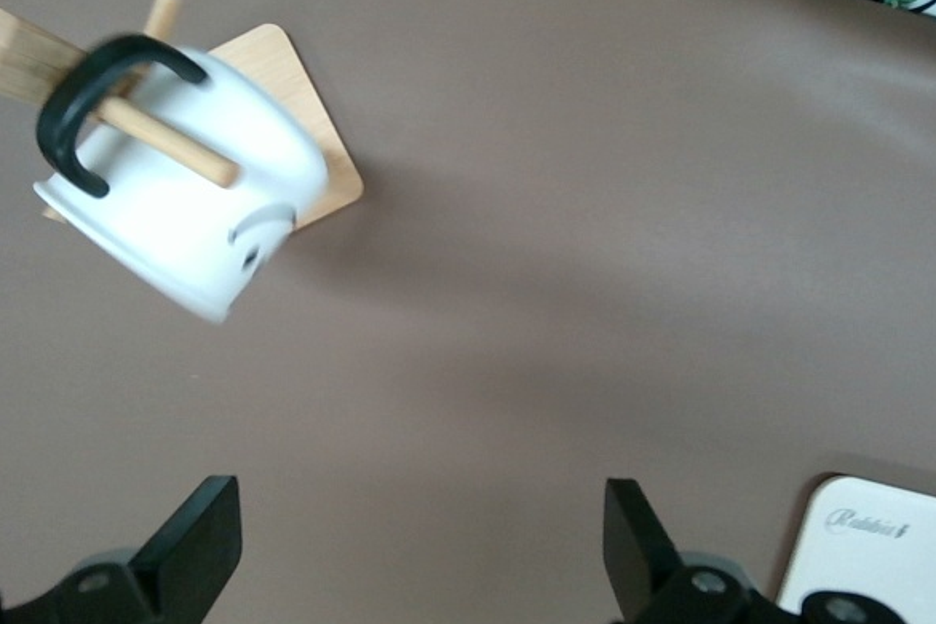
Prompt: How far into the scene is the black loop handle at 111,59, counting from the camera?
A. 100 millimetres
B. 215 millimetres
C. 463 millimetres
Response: B

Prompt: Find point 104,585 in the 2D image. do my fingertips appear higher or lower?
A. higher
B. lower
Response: A

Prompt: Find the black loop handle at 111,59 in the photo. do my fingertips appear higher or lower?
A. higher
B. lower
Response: B

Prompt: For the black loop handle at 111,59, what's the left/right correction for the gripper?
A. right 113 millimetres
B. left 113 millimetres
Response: B

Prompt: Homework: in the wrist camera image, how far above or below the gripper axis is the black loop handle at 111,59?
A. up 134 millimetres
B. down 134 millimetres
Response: A

